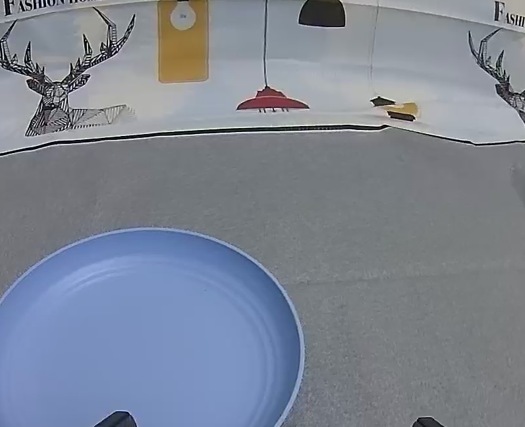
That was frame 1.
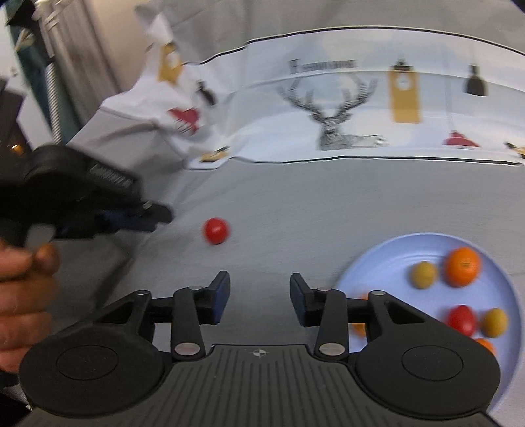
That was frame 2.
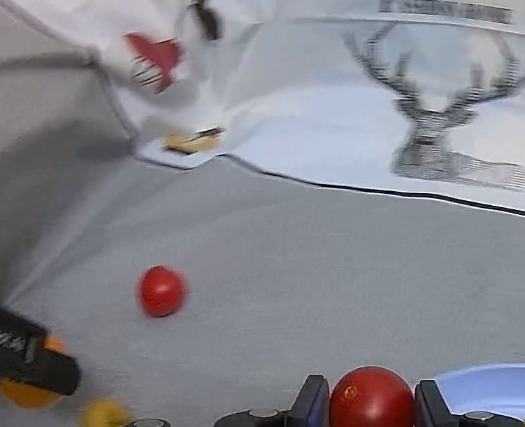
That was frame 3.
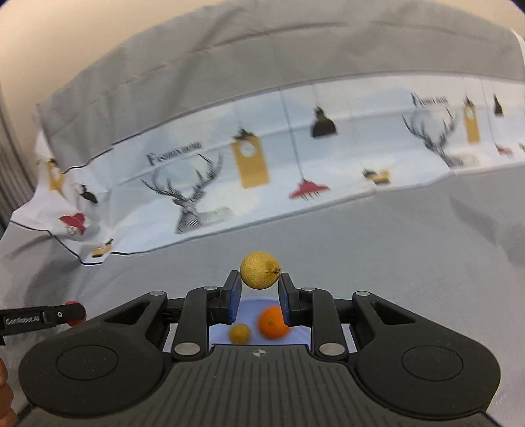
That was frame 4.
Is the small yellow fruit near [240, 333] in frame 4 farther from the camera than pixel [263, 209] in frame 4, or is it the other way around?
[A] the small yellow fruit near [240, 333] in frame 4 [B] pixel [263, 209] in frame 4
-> [B]
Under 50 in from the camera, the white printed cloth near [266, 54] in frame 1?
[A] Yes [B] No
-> [A]
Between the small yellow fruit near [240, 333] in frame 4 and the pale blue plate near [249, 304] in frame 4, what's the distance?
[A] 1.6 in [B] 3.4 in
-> [A]
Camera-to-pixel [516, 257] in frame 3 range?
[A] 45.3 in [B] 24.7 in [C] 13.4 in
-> [C]
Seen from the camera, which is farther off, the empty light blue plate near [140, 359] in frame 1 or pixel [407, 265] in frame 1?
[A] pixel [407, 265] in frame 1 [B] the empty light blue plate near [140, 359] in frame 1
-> [A]
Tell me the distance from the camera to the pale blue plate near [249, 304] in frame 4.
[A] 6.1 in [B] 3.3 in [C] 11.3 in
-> [C]
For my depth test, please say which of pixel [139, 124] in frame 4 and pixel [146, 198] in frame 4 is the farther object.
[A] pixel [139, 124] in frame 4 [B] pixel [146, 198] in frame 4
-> [B]
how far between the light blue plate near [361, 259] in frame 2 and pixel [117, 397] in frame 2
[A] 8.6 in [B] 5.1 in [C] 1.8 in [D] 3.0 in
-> [A]
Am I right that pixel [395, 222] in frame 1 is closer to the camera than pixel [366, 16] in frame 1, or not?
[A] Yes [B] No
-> [A]
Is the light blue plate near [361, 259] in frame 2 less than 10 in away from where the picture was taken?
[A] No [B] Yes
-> [B]
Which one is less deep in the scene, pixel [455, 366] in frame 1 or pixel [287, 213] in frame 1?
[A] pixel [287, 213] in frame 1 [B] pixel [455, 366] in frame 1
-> [B]
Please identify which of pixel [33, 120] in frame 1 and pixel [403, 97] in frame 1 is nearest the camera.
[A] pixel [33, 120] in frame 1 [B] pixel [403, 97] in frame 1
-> [A]
